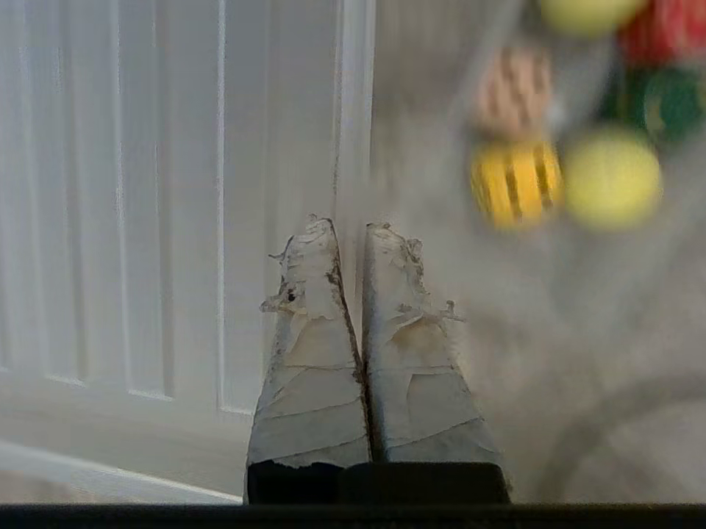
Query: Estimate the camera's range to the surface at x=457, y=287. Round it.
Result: 43 cm
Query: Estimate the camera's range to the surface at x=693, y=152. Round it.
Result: 41 cm
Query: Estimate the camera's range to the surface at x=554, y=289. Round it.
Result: 44 cm
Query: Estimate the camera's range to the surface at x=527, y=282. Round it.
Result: 43 cm
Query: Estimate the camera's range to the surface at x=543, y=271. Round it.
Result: 43 cm
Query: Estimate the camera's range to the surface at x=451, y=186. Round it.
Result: 40 cm
